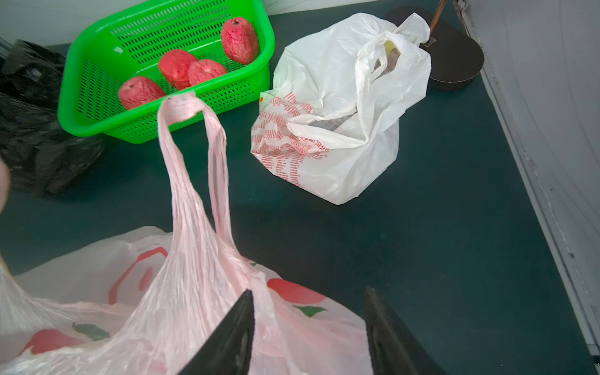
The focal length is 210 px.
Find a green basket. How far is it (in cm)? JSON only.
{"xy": [117, 50], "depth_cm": 45.1}
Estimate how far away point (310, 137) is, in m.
0.306
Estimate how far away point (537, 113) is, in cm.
32.5
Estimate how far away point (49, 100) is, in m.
0.378
